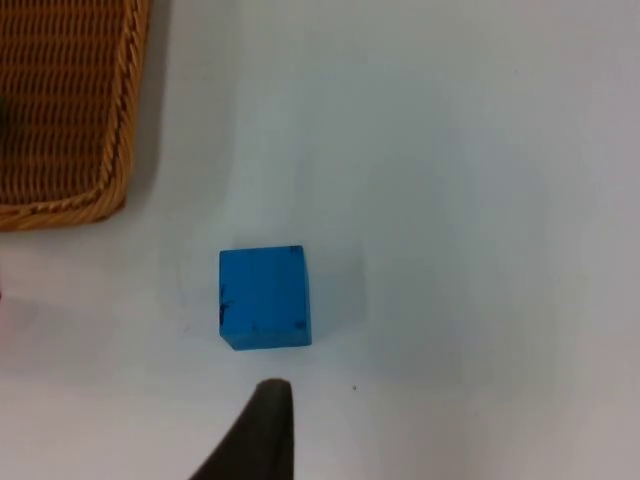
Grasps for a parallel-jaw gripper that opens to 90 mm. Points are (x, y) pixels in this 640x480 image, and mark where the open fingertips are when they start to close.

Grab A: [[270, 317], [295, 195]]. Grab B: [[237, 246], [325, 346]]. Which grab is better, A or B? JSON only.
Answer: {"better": "B", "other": "finger_hits_object"}

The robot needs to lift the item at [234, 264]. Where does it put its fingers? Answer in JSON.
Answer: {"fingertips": [[211, 307], [327, 299]]}

